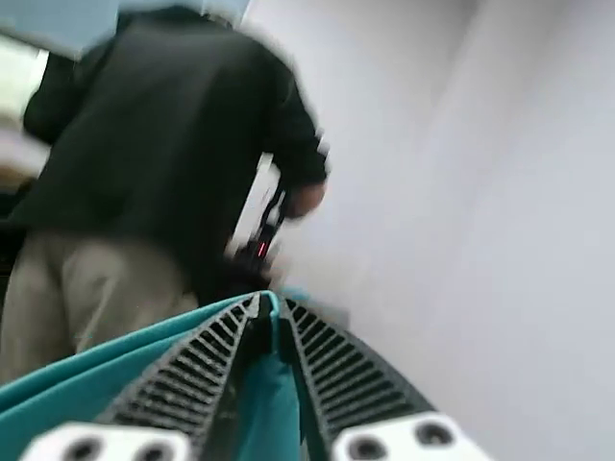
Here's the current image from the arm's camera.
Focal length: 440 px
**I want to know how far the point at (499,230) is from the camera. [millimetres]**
1284 mm.

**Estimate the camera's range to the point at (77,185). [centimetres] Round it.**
67 cm.

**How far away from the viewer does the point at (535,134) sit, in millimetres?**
1293 mm.

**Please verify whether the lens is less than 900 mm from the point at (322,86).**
Nope.

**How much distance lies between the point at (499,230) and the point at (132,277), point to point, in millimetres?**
1039 mm.

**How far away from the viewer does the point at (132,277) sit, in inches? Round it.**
27 in.

